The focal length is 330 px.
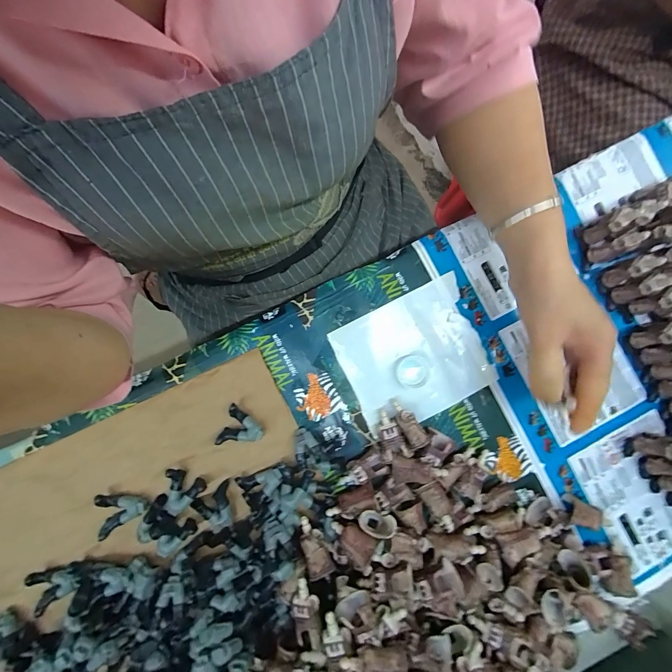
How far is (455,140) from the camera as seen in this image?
30.9 cm

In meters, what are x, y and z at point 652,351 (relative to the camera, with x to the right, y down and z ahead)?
(0.309, 0.015, 0.321)

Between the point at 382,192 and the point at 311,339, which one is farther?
the point at 382,192

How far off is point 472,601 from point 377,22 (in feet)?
1.413

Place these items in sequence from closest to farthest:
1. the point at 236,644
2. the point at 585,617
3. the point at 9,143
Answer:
the point at 9,143
the point at 236,644
the point at 585,617

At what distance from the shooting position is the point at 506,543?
0.299 metres

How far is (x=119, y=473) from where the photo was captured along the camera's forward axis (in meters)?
0.312

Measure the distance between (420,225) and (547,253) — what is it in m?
0.233

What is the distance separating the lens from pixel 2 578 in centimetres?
30.3

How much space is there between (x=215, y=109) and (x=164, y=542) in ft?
1.143

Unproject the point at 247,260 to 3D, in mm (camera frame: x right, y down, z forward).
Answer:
(-87, -73, 320)

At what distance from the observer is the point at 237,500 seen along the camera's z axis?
320 millimetres

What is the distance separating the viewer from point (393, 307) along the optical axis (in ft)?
1.108

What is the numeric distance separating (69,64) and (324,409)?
28.6 centimetres

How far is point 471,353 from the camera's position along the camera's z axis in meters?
0.339

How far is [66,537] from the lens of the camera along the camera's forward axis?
305mm

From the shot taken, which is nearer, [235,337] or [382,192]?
[235,337]

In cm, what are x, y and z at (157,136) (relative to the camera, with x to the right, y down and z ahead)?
(-9.5, -10.6, 17.4)

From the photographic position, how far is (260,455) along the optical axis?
32.3 cm

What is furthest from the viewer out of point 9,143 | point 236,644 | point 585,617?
point 585,617

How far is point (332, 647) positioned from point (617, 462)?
32.3 centimetres

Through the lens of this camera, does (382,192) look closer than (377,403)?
No

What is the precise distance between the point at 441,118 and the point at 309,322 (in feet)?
0.759
